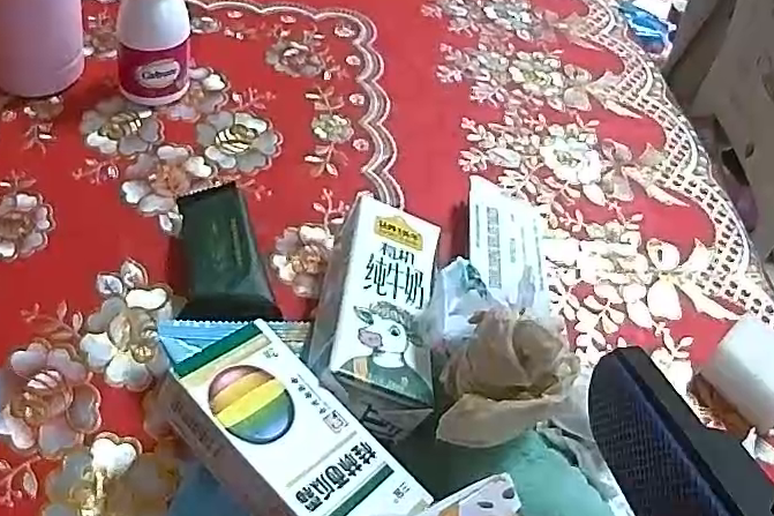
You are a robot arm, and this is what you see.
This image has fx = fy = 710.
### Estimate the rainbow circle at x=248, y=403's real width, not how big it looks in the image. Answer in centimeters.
approximately 3.3 cm

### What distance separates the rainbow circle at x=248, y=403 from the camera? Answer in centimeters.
approximately 25.0 cm

